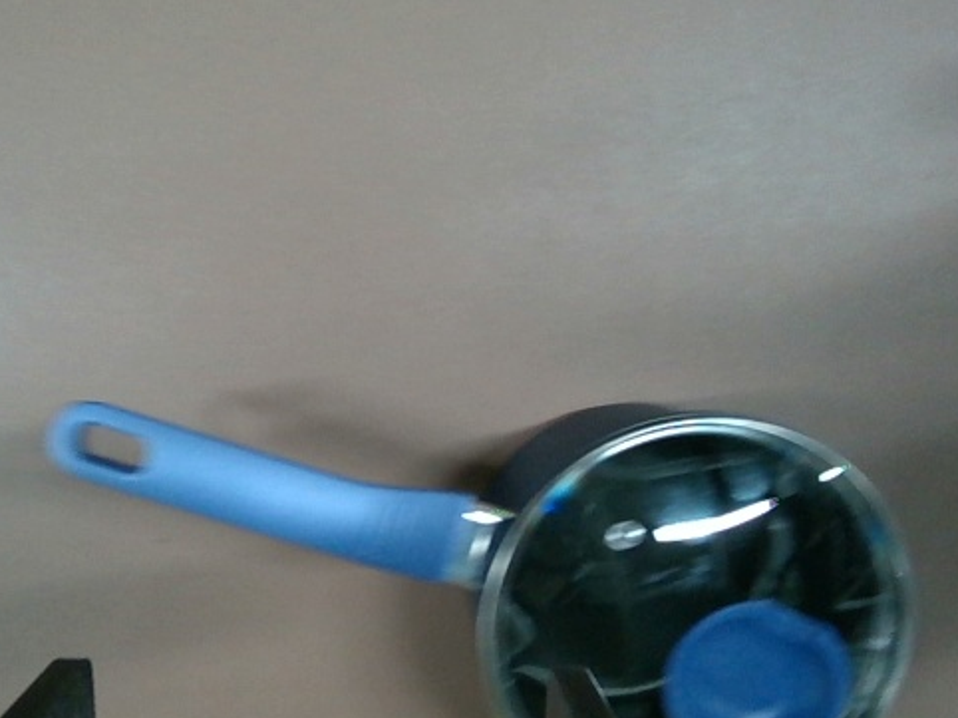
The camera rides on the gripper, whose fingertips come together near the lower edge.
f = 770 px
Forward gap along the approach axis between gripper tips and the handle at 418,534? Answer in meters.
It's 0.136 meters.
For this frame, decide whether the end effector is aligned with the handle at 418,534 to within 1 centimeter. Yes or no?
No
